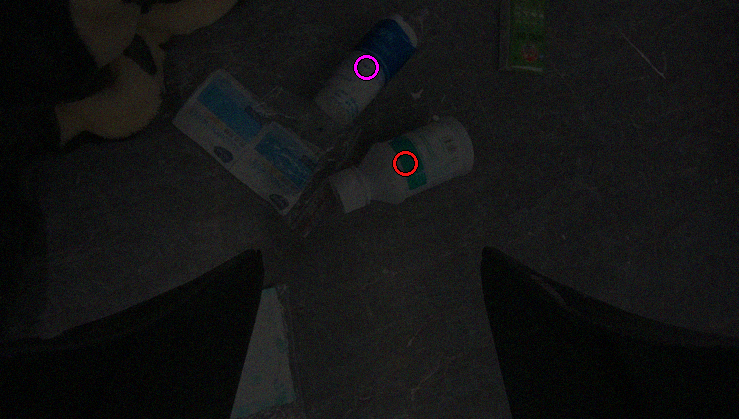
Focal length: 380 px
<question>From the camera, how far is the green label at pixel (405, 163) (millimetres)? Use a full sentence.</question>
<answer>The depth at the green label at pixel (405, 163) is 253 mm.</answer>
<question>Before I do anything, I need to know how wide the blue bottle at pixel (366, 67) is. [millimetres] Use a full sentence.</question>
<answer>The span of the blue bottle at pixel (366, 67) from edge to edge is 31 mm.</answer>
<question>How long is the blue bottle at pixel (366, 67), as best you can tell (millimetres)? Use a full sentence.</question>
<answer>A ruler laid along the blue bottle at pixel (366, 67) would read about 86 mm.</answer>
